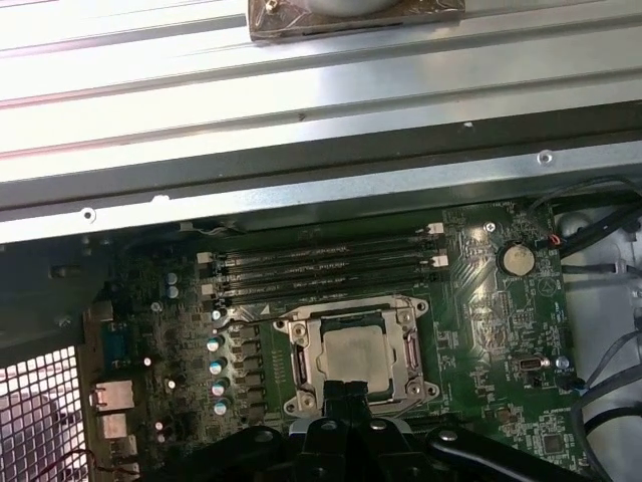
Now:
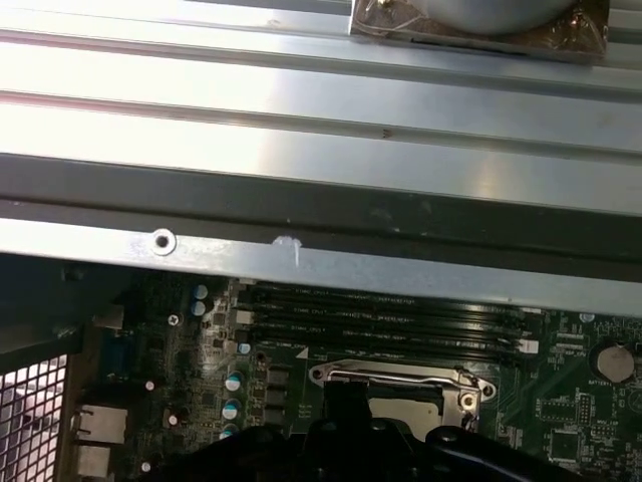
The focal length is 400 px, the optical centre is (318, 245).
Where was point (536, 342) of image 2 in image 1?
[445, 257]
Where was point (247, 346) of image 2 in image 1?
[217, 313]
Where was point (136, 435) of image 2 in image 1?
[147, 404]
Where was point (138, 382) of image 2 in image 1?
[139, 363]
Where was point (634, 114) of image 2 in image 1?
[502, 53]
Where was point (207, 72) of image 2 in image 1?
[140, 101]
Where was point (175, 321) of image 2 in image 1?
[157, 308]
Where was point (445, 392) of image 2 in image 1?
[384, 314]
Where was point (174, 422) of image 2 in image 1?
[172, 385]
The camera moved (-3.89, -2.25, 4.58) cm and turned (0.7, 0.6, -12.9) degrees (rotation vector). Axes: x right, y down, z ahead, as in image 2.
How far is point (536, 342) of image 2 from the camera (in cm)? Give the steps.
Same point in image 1: (445, 257)
Lens distortion: small
Without the rotation = (445, 257) rotated by (-0.7, -0.6, 12.9) degrees = (434, 289)
Disparity in x = 434 - 536 = -102 px
Pixels from centre = 434 - 318 = 116 px
Depth = (focal length * move right - pixels from centre * move ahead) / disparity = (400 * (-3.89) - 116 * 4.58) / (-102) = (-1556 - 531.28) / (-102) = -2087.28 / (-102) = 20.5 cm
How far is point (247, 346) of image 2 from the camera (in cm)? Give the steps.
Same point in image 1: (217, 313)
Lens distortion: small
Without the rotation = (217, 313) rotated by (-0.7, -0.6, 12.9) degrees = (199, 293)
Disparity in y = 293 - 346 = -53 px
Pixels from centre = 293 - 245 = 48 px
Depth = (focal length * move down - pixels from centre * move ahead) / disparity = (400 * (-2.25) - 48 * 4.58) / (-53) = (-900 - 219.84) / (-53) = -1119.84 / (-53) = 21.1 cm
